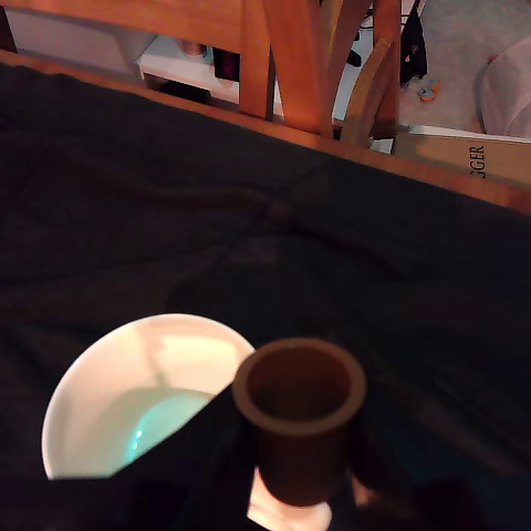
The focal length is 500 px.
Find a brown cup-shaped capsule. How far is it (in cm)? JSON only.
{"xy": [300, 387], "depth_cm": 11.2}
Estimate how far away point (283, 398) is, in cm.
11.4
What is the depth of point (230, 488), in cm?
9.7
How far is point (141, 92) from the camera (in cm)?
43.2
